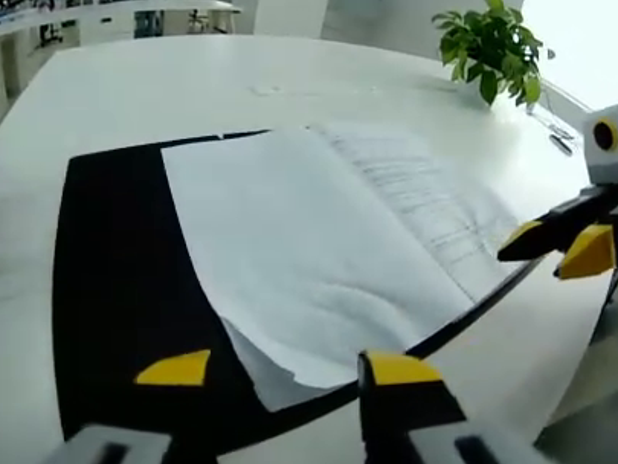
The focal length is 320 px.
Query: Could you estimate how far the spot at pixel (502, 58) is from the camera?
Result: about 27.4 in
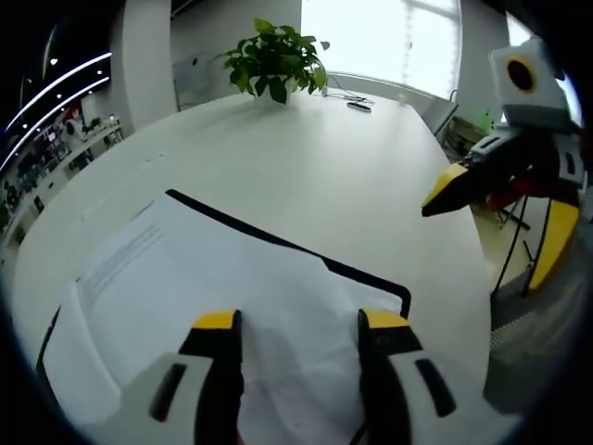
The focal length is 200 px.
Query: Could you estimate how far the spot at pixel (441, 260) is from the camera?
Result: about 6.4 in
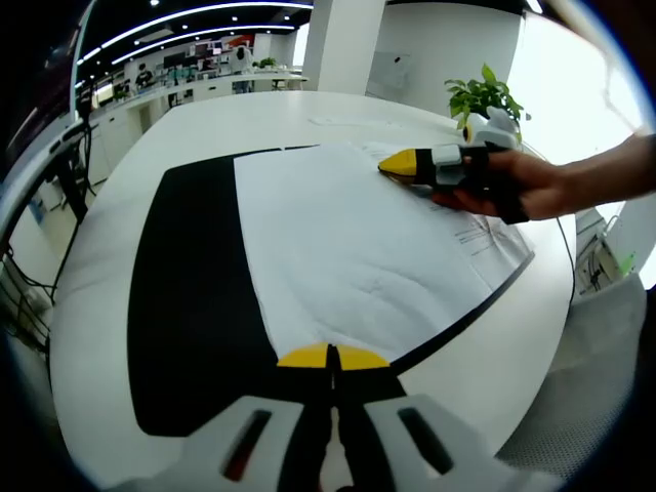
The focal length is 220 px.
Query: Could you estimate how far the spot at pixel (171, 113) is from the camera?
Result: about 20.4 in
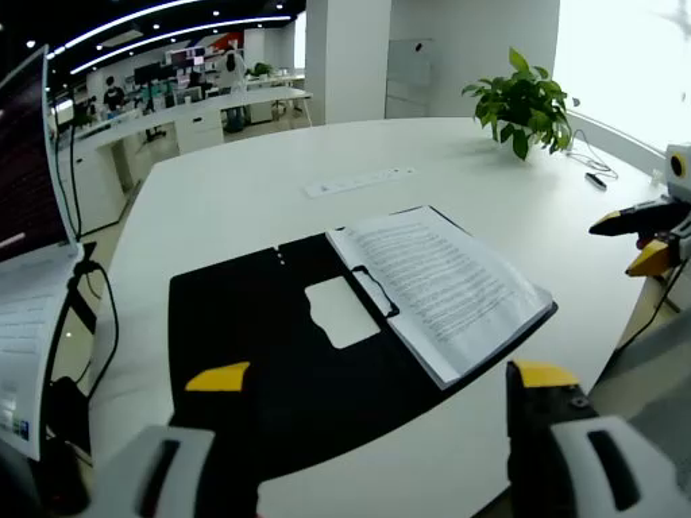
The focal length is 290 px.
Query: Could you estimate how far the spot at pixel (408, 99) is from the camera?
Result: about 121.8 in
